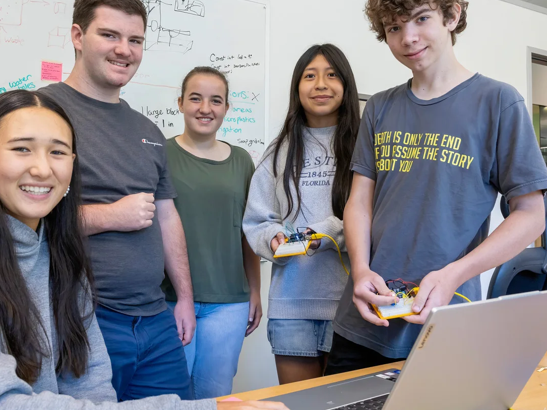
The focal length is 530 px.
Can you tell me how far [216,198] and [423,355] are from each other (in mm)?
1336

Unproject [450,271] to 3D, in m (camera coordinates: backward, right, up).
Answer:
(-1.15, 0.37, -0.14)

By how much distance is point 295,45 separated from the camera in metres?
3.02

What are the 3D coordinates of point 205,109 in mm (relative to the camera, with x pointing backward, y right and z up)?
(-1963, -255, 356)

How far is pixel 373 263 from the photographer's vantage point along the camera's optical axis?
1364 millimetres

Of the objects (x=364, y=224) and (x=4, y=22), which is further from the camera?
(x=4, y=22)

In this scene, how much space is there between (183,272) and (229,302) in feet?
0.76

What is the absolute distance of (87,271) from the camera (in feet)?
3.72

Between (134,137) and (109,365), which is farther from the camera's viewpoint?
(134,137)

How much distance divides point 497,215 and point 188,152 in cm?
269

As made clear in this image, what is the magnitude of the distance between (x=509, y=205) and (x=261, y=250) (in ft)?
2.42

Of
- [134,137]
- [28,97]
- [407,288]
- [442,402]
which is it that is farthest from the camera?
[134,137]

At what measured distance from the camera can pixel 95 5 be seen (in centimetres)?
150

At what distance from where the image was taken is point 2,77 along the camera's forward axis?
7.04ft

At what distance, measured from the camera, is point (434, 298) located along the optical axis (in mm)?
1118

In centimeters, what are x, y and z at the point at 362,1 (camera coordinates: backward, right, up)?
(-331, 55, 127)

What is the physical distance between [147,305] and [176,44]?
5.21ft

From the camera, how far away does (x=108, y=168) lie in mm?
1423

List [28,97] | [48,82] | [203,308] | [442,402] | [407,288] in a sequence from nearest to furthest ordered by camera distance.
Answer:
[442,402]
[28,97]
[407,288]
[203,308]
[48,82]

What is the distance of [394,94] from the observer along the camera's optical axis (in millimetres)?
1472

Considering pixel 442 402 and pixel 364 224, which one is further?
pixel 364 224

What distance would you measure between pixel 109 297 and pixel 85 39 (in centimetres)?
75

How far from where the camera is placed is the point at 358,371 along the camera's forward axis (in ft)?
3.97
